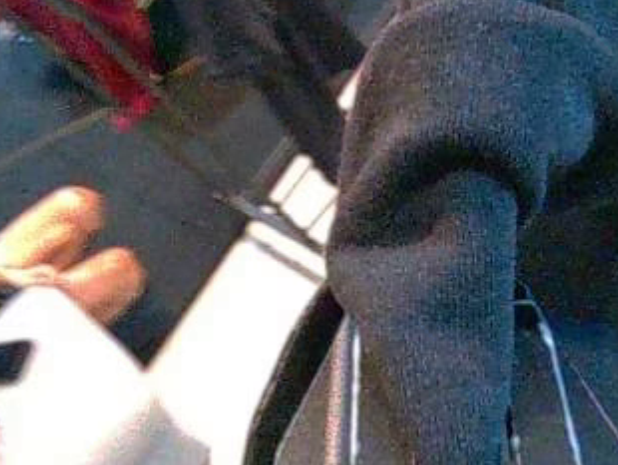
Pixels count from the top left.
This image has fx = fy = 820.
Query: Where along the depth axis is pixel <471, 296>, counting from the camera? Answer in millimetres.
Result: 70 millimetres.
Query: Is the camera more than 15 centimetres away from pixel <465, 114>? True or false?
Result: False.
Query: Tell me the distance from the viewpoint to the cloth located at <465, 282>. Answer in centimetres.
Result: 7.0 centimetres.
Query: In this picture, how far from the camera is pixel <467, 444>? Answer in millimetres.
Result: 65 millimetres.
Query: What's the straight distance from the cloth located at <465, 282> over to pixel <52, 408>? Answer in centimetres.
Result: 123.1 centimetres.
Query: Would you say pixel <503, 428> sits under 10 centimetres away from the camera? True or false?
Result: True.
